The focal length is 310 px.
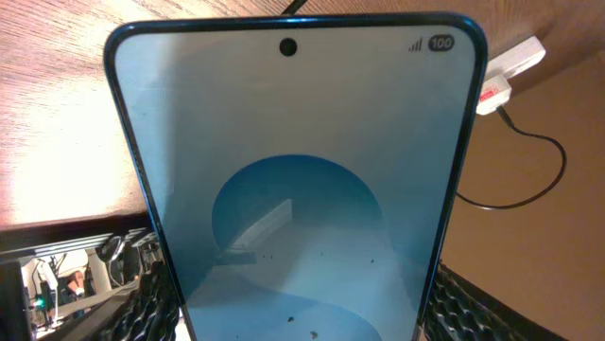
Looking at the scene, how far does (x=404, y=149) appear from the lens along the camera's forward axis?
0.067m

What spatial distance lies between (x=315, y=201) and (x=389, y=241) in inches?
0.88

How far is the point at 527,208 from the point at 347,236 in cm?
82.8

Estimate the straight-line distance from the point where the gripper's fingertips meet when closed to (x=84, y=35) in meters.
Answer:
0.157

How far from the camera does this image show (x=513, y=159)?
741 mm

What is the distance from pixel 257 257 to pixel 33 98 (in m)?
0.180

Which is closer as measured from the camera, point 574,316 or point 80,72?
point 80,72

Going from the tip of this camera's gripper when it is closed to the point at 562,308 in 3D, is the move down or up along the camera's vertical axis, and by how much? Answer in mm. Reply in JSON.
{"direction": "down", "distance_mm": 271}

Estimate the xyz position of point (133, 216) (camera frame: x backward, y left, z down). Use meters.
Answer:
(-0.428, 0.237, 0.063)

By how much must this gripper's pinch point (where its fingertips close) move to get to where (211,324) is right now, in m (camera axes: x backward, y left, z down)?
(-0.001, 0.028, 0.014)

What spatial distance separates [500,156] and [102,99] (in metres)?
0.835

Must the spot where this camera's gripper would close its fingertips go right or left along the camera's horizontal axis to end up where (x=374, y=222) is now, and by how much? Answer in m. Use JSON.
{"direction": "right", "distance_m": 0.019}

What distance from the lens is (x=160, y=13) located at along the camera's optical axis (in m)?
0.155

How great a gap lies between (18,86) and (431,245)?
21.3cm

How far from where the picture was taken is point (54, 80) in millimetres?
167

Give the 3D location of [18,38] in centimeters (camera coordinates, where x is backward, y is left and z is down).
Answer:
(-13.9, 13.0, -6.1)

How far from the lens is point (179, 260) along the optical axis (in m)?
0.085

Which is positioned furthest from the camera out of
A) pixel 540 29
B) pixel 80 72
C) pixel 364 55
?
pixel 540 29

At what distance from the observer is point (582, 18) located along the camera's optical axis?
16.17 inches

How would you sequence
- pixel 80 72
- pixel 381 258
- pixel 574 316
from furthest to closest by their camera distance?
pixel 574 316 > pixel 80 72 > pixel 381 258

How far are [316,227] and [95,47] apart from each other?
0.522 feet

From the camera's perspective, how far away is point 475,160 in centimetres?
78.3

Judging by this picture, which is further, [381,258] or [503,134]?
[503,134]

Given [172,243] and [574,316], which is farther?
[574,316]

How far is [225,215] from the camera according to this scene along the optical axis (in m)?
0.077

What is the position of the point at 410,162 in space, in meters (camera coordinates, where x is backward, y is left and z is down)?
(-0.068, -0.024, -0.002)

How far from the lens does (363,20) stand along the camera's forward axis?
56 mm
